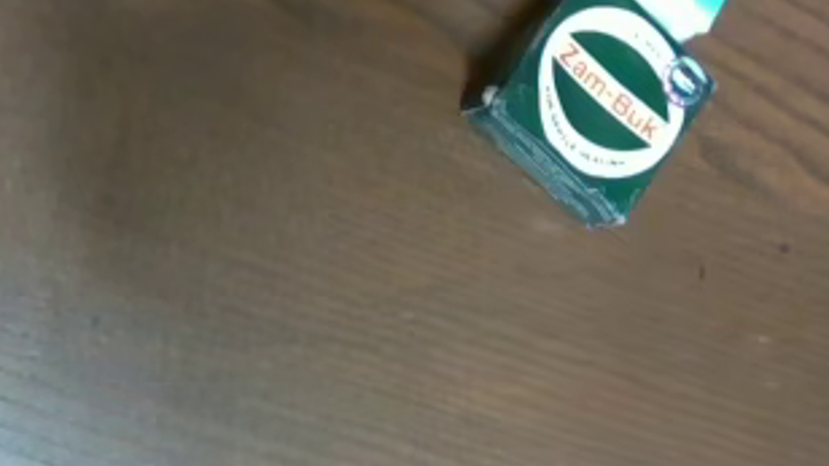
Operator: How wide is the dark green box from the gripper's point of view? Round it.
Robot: 6 cm
